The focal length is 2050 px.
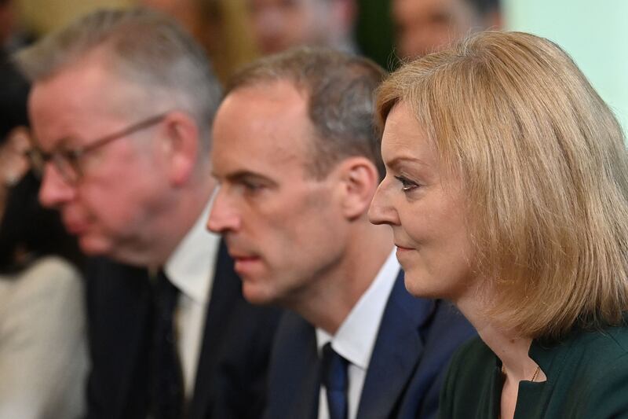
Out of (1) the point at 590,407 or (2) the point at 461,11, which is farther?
(2) the point at 461,11

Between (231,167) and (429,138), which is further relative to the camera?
(231,167)

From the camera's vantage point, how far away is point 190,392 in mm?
4828

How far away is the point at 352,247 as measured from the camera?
3832mm

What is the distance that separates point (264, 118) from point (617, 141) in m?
1.31

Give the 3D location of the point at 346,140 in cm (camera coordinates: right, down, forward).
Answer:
(6, -13, 388)

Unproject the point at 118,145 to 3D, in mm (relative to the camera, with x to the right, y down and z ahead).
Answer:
(-484, -159, 5074)

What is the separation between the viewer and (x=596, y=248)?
8.41 feet

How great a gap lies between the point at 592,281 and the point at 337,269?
51.7 inches

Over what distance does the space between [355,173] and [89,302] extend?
1.99 metres

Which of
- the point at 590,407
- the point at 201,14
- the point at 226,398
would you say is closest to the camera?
the point at 590,407

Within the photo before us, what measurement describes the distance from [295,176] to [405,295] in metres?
0.33

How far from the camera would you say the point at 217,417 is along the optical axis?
4.48 meters

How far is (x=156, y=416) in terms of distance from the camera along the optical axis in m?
4.89

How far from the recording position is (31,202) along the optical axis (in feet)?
18.7

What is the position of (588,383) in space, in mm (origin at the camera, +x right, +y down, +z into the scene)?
(335, 212, 2512)

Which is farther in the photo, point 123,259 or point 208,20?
point 208,20

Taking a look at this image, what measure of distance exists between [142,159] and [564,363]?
2.60m

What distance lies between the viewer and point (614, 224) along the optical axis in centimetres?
259

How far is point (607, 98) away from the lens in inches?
259

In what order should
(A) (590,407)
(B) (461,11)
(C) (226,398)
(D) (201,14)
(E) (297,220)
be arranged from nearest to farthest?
(A) (590,407) < (E) (297,220) < (C) (226,398) < (B) (461,11) < (D) (201,14)

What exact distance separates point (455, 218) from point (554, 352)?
215 mm

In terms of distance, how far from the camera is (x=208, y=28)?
9586 millimetres
